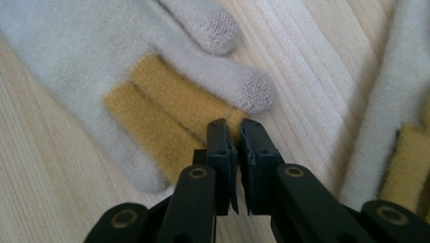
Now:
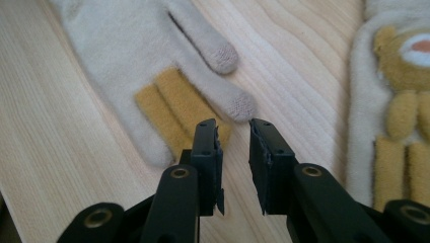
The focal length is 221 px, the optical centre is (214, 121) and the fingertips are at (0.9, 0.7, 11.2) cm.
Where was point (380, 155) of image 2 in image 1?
[403, 150]
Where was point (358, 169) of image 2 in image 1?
[366, 164]
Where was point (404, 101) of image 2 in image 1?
out of view
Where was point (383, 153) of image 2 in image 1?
[408, 148]
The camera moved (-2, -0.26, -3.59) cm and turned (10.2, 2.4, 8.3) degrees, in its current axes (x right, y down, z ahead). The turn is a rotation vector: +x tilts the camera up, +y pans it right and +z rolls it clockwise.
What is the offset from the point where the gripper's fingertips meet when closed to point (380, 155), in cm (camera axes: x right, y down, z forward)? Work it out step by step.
Same point in image 1: (403, 150)
Lens distortion: small
Corrected for the turn = (403, 150) rotated by (-10.2, -2.4, -8.3) degrees = (397, 162)
Disparity in x = 397 - 380 = 17 px
Pixels from centre = 397 - 214 = 183 px
Depth = (focal length · move right - pixels from centre · move ahead) / disparity = (221 · (-2) - 183 · (-3.59)) / 17 = (-442 - (-656.97)) / 17 = 214.97 / 17 = 12.6 cm
Right of the camera = (x - centre x) · depth / focal length = (380 - 214) · 12.6 / 221 = 9.5 cm
Down from the camera = (y - centre y) · depth / focal length = (155 - 121) · 12.6 / 221 = 1.9 cm
From the fingertips = (right, down, depth) - fingertips = (9.5, 1.9, 12.6) - (0.9, 0.7, 11.2) = (8.6, 1.2, 1.4) cm
Would closing now pinch that exact spot? no
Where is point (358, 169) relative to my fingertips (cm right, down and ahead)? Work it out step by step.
Same point in image 1: (366, 164)
Lens distortion: small
Corrected for the turn = (366, 164) rotated by (-10.2, -2.4, -8.3) degrees = (366, 182)
Disparity in y = 182 - 169 = 13 px
Pixels from centre = 182 - 121 = 61 px
Depth = (focal length · move down - pixels from centre · move ahead) / disparity = (221 · (-0.26) - 61 · (-3.59)) / 13 = (-57.46 - (-218.99)) / 13 = 161.53 / 13 = 12.4 cm
Right of the camera = (x - centre x) · depth / focal length = (358 - 214) · 12.4 / 221 = 8.1 cm
Down from the camera = (y - centre y) · depth / focal length = (169 - 121) · 12.4 / 221 = 2.7 cm
From the fingertips = (right, down, depth) - fingertips = (8.1, 2.7, 12.4) - (0.9, 0.7, 11.2) = (7.2, 2.0, 1.2) cm
Would closing now pinch that exact spot? no
